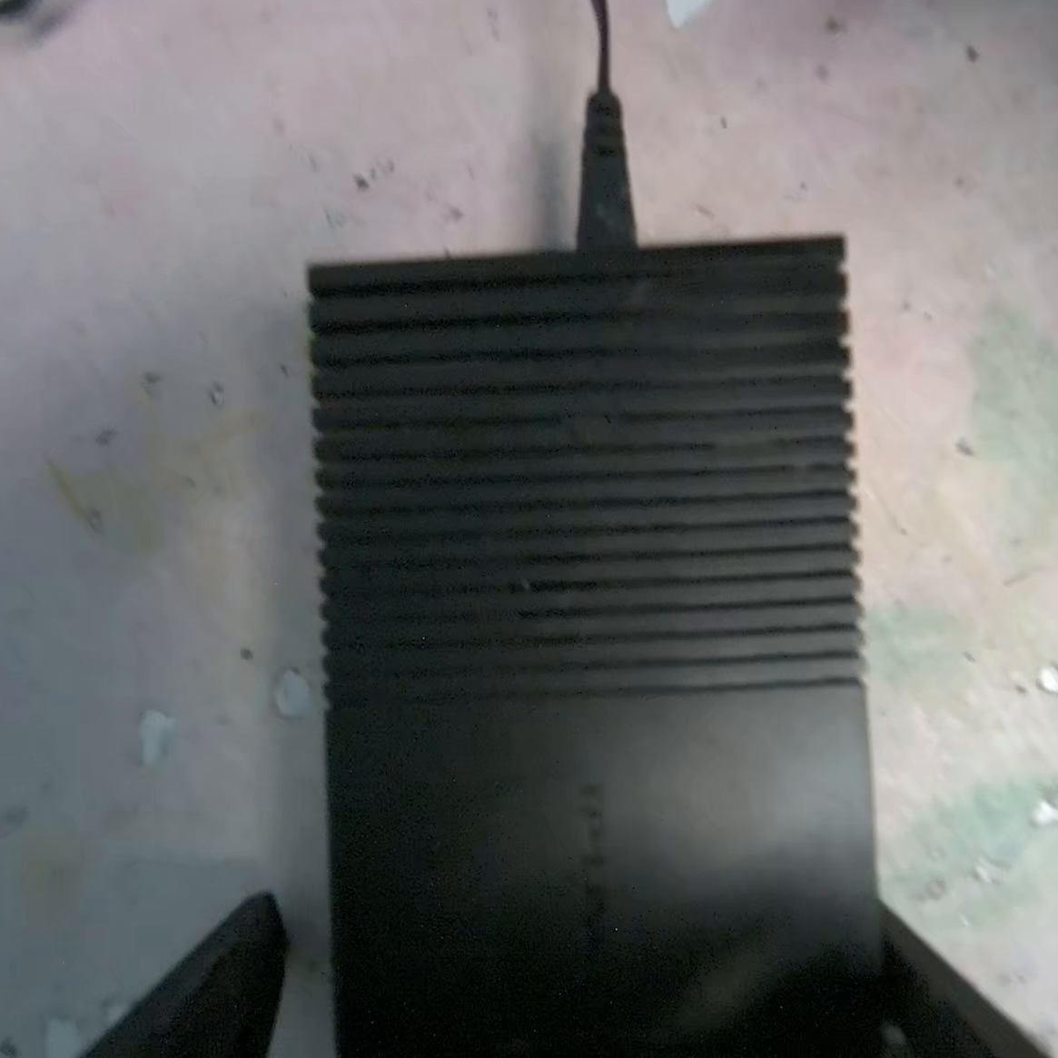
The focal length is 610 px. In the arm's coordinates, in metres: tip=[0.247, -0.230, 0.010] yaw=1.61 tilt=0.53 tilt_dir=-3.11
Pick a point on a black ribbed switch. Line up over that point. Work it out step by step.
Black ribbed switch: pixel (584, 496)
Where the gripper would land: (544, 918)
Offset right in the image ≈ 0.004 m
Offset up in the image ≈ 0.057 m
Image right, in the arm's axes = (cos(yaw), sin(yaw)) = (cos(1.61), sin(1.61)) = (-0.039, 0.999)
Image up, in the arm's axes = (-sin(yaw), cos(yaw)) = (-0.999, -0.039)
Move = offset right · image right + offset up · image up = 0.004 · (-0.039, 0.999) + 0.057 · (-0.999, -0.039) = (-0.057, 0.002) m
New position = tip + move = (0.247, -0.230) + (-0.057, 0.002) = (0.190, -0.228) m
Length of the move = √((-0.057)² + 0.002²) = 0.057 m
Lined up before the move (within 0.02 m)? 0.057 ≥ 0.02, so no
